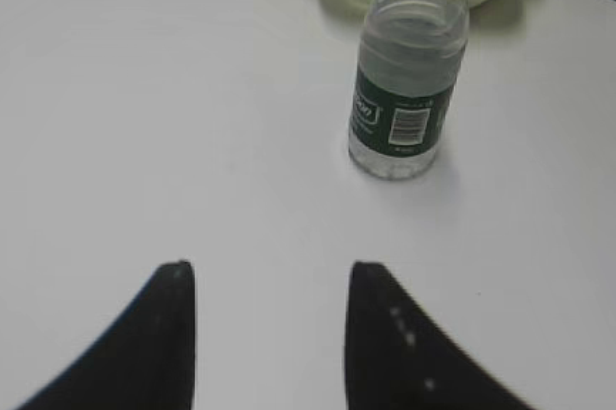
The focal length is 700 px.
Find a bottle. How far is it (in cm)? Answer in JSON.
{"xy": [416, 24], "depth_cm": 36.8}
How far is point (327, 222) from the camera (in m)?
0.423
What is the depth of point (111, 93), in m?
0.503
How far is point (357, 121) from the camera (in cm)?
42.8
